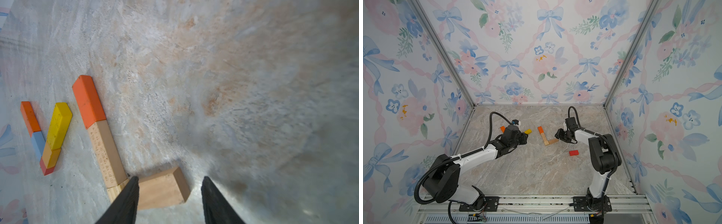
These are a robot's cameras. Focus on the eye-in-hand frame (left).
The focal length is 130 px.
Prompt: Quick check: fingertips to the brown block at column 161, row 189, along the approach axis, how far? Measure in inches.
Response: Still 0.4in.

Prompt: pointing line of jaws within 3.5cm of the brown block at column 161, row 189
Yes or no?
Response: yes

